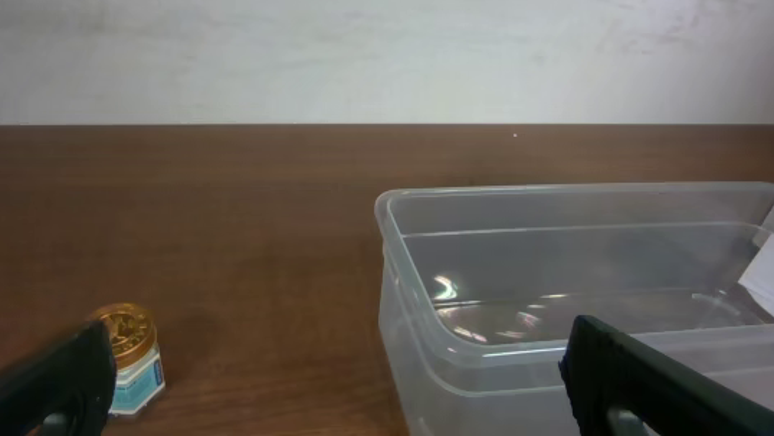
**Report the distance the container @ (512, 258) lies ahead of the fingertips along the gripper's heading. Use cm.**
~20.3 cm

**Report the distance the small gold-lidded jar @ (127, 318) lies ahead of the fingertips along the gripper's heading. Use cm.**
~11.9 cm

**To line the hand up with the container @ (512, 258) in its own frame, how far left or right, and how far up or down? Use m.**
right 0.121 m, down 0.126 m

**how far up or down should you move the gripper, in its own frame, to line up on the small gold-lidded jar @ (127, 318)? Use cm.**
down 10.5 cm

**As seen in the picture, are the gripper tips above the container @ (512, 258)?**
no

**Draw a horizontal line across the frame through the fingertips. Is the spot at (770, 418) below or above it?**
below

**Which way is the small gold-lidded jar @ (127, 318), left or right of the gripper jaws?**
left

